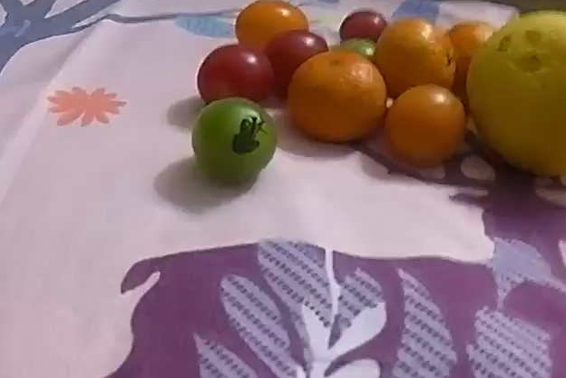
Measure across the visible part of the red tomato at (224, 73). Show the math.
Physical size ≈ 3.1 cm
Edges: (198, 73), (273, 73)
Size in the image = 273 - 198 = 75 px
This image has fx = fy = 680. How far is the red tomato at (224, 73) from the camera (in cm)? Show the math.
Depth = focal length · physical size / size in the image = 680 · 3.1 / 75 = 28.1 cm
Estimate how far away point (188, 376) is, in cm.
18.0
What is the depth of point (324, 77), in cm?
25.1
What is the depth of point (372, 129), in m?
0.263
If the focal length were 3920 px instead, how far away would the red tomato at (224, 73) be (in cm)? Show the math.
Depth = focal length · physical size / size in the image = 3920 · 3.1 / 75 = 162.0 cm
